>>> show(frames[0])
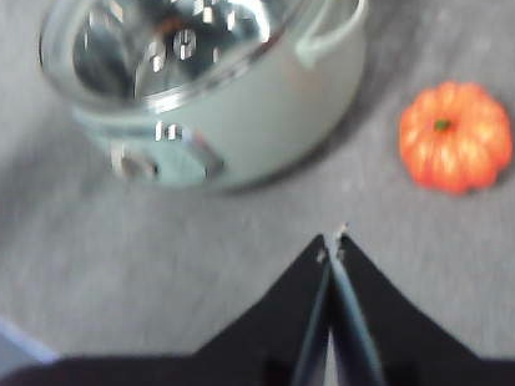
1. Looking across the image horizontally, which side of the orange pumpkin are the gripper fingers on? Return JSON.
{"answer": "left"}
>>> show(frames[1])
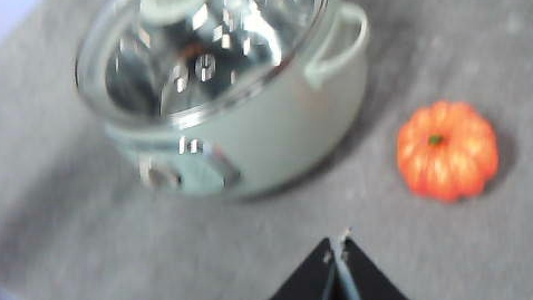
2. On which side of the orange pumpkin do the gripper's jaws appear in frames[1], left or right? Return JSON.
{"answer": "left"}
